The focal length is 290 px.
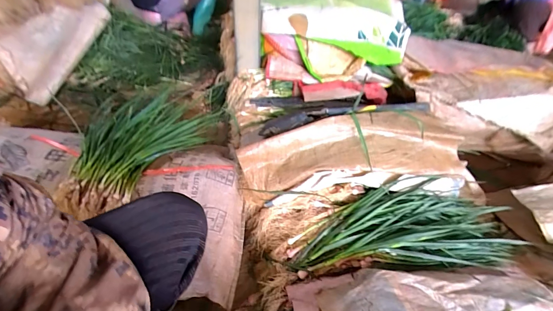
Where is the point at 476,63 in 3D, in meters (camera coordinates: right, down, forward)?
(0.729, -0.334, 1.066)

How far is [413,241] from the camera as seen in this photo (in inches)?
26.18

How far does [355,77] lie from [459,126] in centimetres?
40.7

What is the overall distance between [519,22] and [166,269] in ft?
6.711

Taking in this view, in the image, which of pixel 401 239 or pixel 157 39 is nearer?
pixel 401 239

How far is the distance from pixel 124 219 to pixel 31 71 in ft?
4.453

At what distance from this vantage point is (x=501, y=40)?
154.9cm

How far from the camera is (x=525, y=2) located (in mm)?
1493

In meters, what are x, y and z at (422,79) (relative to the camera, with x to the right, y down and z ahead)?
(0.552, -0.287, 1.106)

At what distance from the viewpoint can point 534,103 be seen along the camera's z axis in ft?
3.181

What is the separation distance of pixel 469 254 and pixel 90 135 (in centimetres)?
98.6

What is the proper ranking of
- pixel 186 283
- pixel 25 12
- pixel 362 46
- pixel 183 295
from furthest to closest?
pixel 25 12
pixel 362 46
pixel 183 295
pixel 186 283

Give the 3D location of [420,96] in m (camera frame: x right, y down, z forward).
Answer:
(0.478, -0.198, 0.975)

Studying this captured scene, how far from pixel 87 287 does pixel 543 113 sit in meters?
1.290

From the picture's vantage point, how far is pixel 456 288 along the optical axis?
1.824 ft

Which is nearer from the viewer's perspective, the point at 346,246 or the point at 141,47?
the point at 346,246

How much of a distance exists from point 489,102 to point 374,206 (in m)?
0.628

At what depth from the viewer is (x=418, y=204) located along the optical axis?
0.712 m

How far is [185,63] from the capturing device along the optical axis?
5.496 ft

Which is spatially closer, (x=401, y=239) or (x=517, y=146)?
(x=401, y=239)

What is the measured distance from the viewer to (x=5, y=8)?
1223 millimetres

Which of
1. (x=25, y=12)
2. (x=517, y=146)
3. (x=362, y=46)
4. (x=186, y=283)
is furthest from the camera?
(x=25, y=12)

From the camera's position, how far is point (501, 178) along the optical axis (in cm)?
106.1
